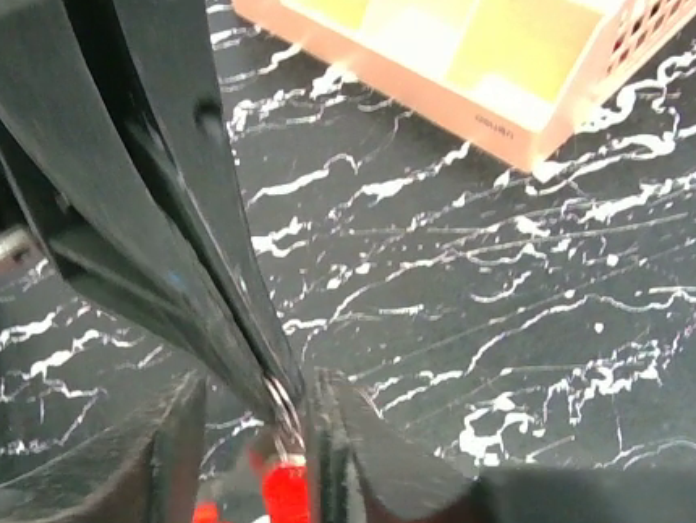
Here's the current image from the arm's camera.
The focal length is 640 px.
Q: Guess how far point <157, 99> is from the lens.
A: Roughly 14.1 centimeters
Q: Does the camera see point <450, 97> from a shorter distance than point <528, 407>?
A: Nope
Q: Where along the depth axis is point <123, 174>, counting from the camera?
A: Roughly 14.1 centimeters
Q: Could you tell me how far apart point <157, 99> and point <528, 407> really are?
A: Roughly 28.7 centimeters
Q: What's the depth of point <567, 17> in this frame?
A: Roughly 41.9 centimeters
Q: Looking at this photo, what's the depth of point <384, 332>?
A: Roughly 39.7 centimeters
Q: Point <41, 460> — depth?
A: Roughly 37.3 centimeters
